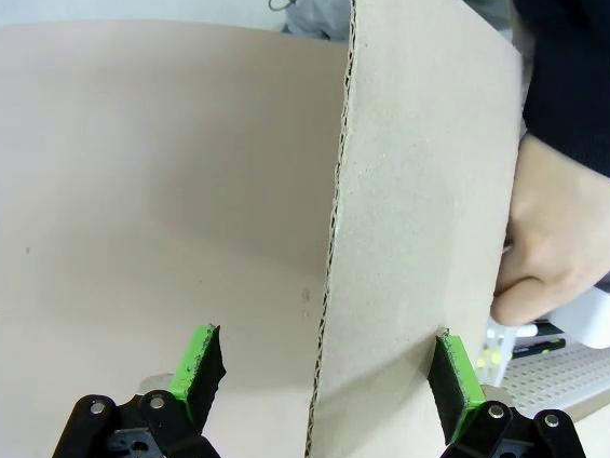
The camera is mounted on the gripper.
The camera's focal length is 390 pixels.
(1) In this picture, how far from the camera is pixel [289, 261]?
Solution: roughly 26.6 cm
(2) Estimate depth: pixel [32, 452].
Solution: roughly 23.4 cm
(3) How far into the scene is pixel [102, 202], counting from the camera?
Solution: roughly 22.1 cm
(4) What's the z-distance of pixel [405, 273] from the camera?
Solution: roughly 13.0 cm
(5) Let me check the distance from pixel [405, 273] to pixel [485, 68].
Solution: roughly 8.7 cm
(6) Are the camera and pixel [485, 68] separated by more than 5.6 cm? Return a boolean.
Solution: true
